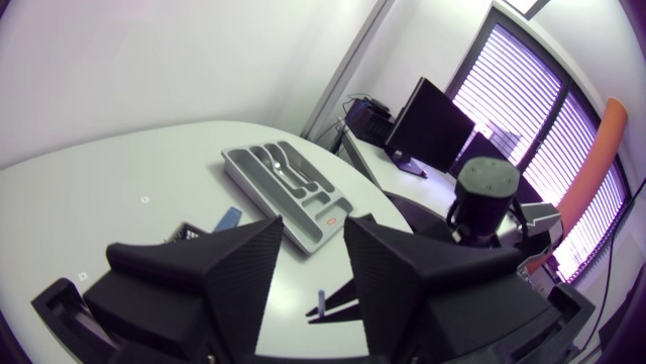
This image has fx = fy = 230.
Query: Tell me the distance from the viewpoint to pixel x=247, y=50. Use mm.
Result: 725
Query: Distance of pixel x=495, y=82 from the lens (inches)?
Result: 63.3
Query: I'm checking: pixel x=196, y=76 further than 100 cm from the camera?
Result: No
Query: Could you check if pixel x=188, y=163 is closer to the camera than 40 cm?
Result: No
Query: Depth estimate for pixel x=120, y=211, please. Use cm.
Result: 34.1
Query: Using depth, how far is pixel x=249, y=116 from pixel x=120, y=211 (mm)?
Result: 733
